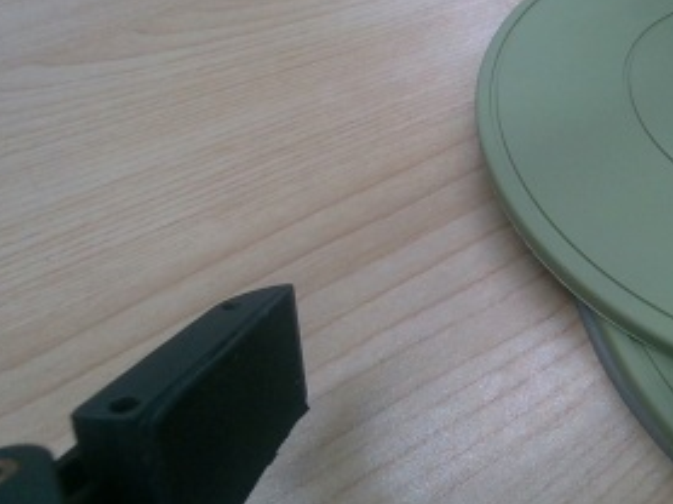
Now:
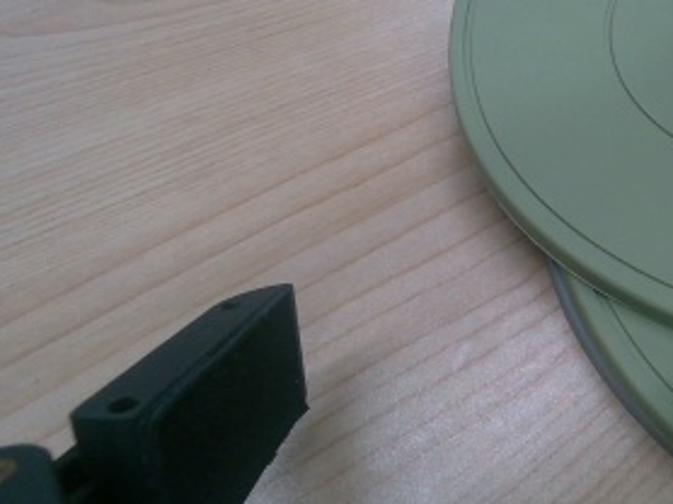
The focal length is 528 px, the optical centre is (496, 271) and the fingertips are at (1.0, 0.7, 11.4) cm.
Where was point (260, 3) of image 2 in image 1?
[287, 34]
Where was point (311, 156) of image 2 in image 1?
[340, 187]
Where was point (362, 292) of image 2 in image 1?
[394, 323]
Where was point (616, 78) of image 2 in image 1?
[633, 115]
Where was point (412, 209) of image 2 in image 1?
[441, 241]
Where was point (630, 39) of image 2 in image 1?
[654, 77]
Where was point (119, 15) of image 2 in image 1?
[152, 45]
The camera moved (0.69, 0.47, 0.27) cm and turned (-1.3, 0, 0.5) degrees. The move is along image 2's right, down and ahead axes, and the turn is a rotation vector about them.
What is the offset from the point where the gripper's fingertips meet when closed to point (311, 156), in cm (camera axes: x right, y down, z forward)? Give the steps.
Same point in image 1: (340, 187)
Lens distortion: small
Corrected for the turn = (340, 187) rotated by (1.3, 0, -0.5) degrees = (339, 176)
Parallax in x = 339 - 311 = 28 px
Pixels from centre = 339 - 496 = -157 px
Depth = (focal length · move right - pixels from centre · move ahead) / parallax = (528 · 0.69 - (-157) · 0.27) / 28 = (364.32 - (-42.39)) / 28 = 406.71 / 28 = 14.5 cm
Right of the camera = (x - centre x) · depth / focal length = (311 - 496) · 14.5 / 528 = -5.1 cm
Down from the camera = (y - centre y) · depth / focal length = (156 - 271) · 14.5 / 528 = -3.2 cm
Offset = (right, down, depth) - fingertips = (-5.1, -3.2, 14.5) - (1.0, 0.7, 11.4) = (-6.1, -3.9, 3.1) cm
Between the fingers? no
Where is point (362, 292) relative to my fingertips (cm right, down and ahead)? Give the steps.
Same point in image 1: (394, 323)
Lens distortion: small
Corrected for the turn = (394, 323) rotated by (1.3, 0, -0.5) degrees = (395, 312)
Parallax in x = 395 - 362 = 33 px
Pixels from centre = 395 - 496 = -101 px
Depth = (focal length · move right - pixels from centre · move ahead) / parallax = (528 · 0.69 - (-101) · 0.27) / 33 = (364.32 - (-27.27)) / 33 = 391.59 / 33 = 11.9 cm
Right of the camera = (x - centre x) · depth / focal length = (362 - 496) · 11.9 / 528 = -3.0 cm
Down from the camera = (y - centre y) · depth / focal length = (292 - 271) · 11.9 / 528 = 0.5 cm
Offset = (right, down, depth) - fingertips = (-3.0, 0.5, 11.9) - (1.0, 0.7, 11.4) = (-4.0, -0.2, 0.5) cm
Between the fingers? maybe
